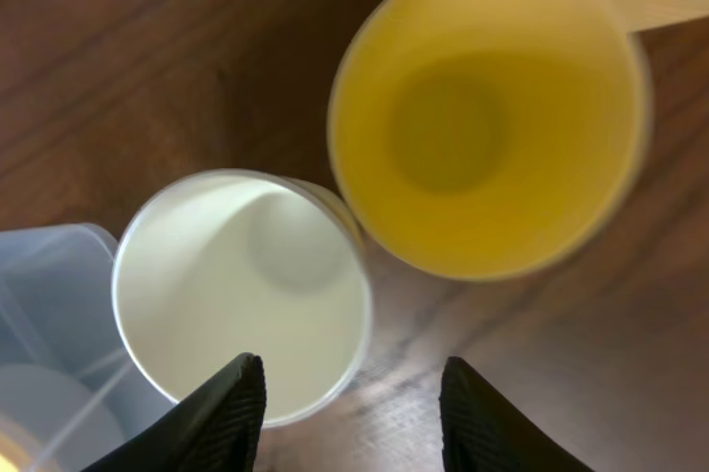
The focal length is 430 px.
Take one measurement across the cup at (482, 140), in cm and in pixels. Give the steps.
Physical size ≈ 7.7 cm
Endpoints: (329, 140), (646, 140)
Apparent size = 646 − 329 = 317 px
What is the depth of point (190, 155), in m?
0.201
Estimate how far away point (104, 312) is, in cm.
22.0
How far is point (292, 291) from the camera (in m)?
0.197
